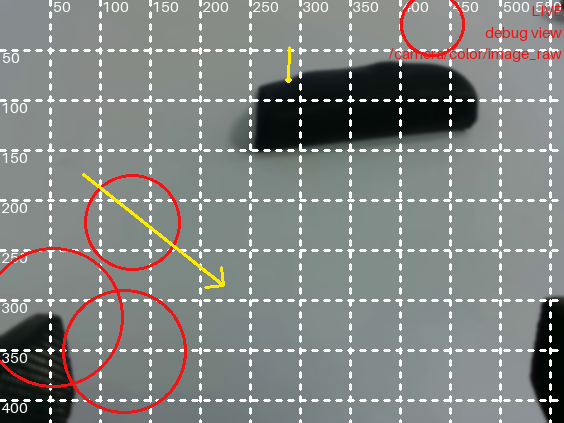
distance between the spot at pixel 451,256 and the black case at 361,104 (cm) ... 13.4
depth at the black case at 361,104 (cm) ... 44.0
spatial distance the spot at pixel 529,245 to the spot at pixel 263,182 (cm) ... 20.1
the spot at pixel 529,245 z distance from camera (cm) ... 41.0
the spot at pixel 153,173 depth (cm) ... 44.6
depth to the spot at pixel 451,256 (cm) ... 40.6
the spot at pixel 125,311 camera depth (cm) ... 38.2
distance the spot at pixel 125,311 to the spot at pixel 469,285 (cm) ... 23.6
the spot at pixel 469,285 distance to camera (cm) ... 39.3
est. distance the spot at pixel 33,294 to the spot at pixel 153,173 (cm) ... 12.4
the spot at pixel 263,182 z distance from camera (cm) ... 44.2
